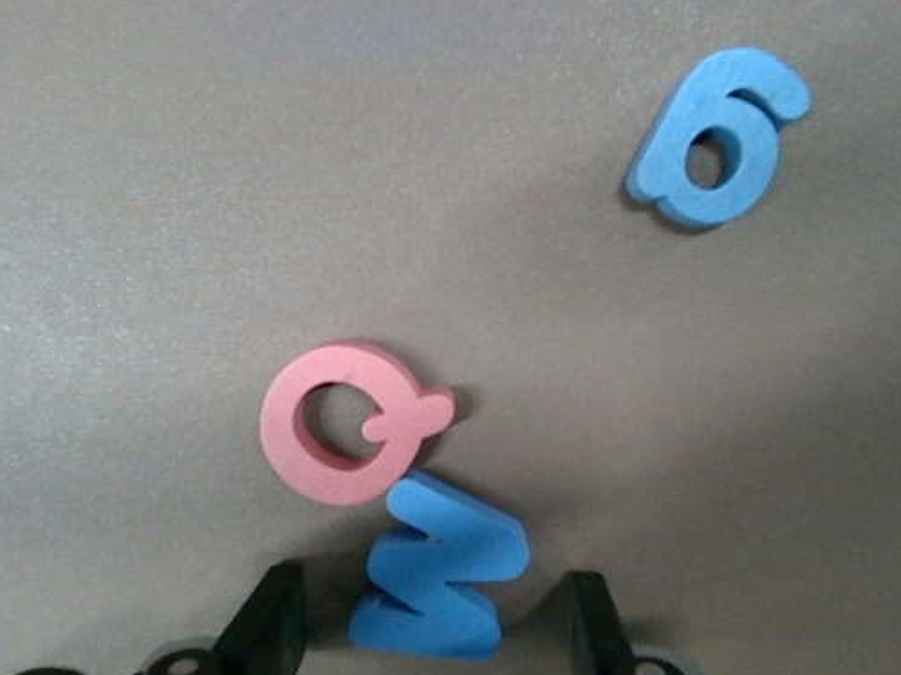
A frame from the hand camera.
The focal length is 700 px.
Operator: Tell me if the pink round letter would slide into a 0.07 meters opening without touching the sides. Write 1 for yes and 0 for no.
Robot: 1
